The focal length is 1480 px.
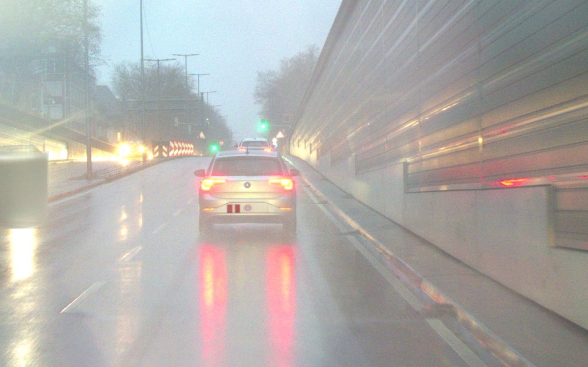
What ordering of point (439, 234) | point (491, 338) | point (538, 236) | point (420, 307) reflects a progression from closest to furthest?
point (491, 338), point (538, 236), point (420, 307), point (439, 234)

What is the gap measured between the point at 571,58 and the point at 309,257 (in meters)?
13.3

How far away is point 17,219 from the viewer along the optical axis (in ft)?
96.6

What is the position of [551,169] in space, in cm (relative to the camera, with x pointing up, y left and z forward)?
(12, -220, 1276)

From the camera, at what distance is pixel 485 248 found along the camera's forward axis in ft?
53.9

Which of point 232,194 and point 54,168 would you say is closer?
point 232,194

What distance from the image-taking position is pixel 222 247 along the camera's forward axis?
24670 mm

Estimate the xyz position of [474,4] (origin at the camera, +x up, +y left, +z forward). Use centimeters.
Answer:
(207, -210, 1725)

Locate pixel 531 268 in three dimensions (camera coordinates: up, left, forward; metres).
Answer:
(-0.76, -2.13, 13.38)

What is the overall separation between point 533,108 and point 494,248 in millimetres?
2711

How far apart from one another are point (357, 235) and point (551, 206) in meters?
12.6

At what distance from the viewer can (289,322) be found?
81.2 feet

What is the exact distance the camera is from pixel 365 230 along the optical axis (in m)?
26.0

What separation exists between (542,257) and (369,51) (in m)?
23.7

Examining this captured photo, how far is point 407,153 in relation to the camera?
25929 mm

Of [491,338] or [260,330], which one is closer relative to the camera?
[491,338]

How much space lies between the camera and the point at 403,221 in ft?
87.3

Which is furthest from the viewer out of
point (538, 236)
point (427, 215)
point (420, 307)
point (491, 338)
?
point (427, 215)

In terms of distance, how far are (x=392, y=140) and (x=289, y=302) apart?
624 cm

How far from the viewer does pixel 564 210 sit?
40.1 ft

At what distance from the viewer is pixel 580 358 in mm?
11154

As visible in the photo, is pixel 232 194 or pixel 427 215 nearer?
pixel 427 215

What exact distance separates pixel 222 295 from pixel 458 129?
7.45 metres
